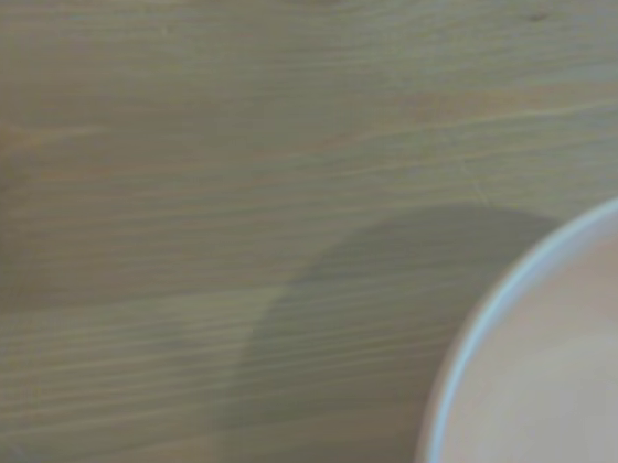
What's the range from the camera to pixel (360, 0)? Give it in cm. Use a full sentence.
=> The distance between the camera and pixel (360, 0) comes out to 18.5 centimetres.
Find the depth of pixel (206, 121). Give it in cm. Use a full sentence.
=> The camera is separated from pixel (206, 121) by 17.6 centimetres.
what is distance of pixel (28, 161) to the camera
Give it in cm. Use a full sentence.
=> Pixel (28, 161) has a depth from the camera of 17.0 centimetres.
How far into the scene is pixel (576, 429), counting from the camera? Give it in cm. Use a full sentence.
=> The camera sees pixel (576, 429) at a depth of 16.8 centimetres.
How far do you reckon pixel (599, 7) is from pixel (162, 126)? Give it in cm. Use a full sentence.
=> Taking depth into account, pixel (599, 7) and pixel (162, 126) are 12.6 centimetres apart.
